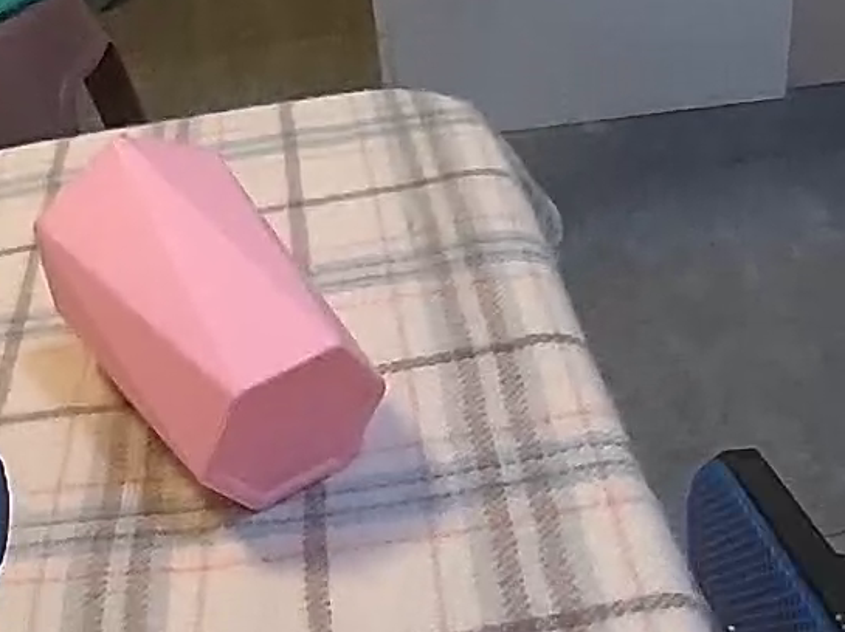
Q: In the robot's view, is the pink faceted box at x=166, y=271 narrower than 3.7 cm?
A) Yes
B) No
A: B
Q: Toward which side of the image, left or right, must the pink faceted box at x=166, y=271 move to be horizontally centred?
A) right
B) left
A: A
